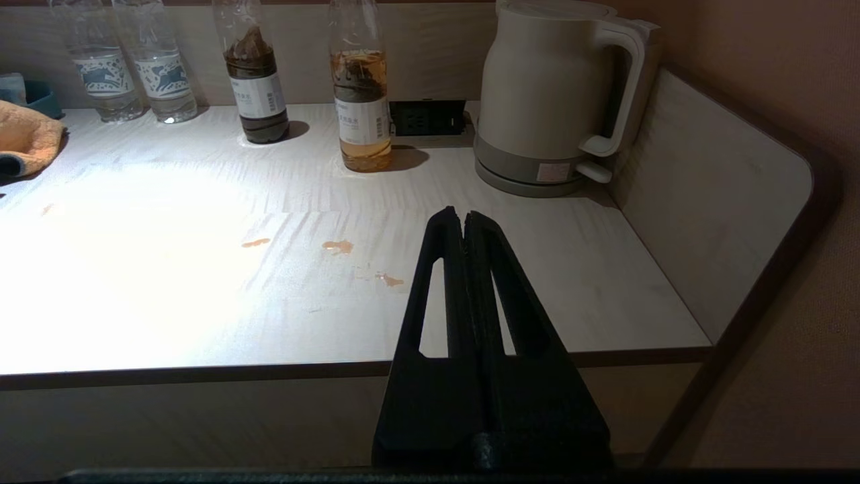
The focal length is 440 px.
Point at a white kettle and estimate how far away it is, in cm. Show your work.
Position in the image: (547, 66)
Endpoints: (482, 83), (641, 116)
Apparent size = sqrt((641 - 482)^2 + (116 - 83)^2) = 162 px
Physical size ≈ 16.5 cm
Depth = focal length * physical size / apparent size = 440 * 16.5 / 162 = 44.8 cm
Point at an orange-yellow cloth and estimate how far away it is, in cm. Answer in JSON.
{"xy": [31, 132], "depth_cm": 56.2}
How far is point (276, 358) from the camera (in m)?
0.321
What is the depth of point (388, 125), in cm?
52.1
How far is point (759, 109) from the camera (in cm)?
30.3
